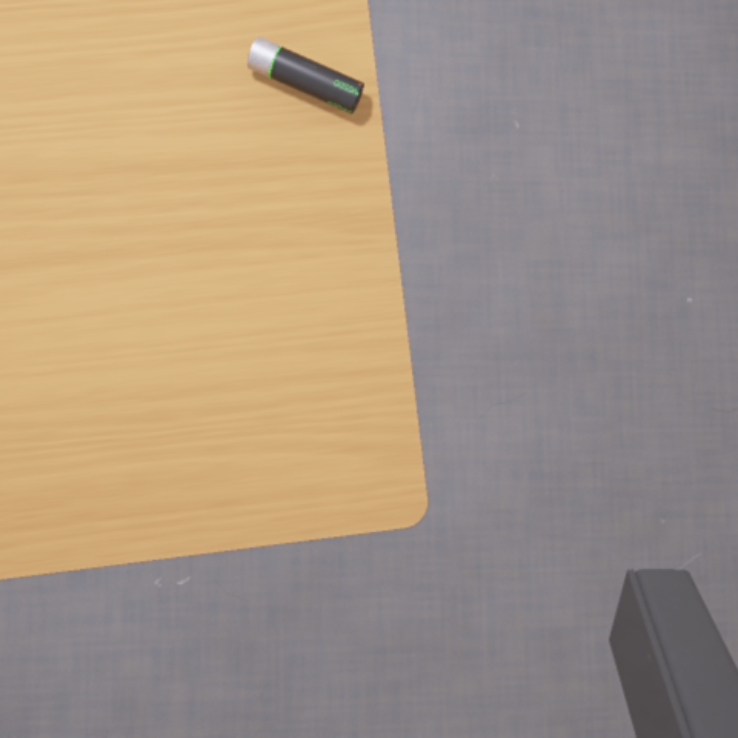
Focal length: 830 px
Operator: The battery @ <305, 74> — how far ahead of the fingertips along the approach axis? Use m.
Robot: ~0.287m
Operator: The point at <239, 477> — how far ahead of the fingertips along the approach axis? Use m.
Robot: ~0.191m
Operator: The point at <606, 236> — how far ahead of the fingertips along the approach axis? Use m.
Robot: ~0.267m
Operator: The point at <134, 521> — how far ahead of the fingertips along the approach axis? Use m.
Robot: ~0.177m
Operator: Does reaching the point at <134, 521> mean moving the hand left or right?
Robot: left
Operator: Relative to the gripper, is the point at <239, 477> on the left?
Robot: yes
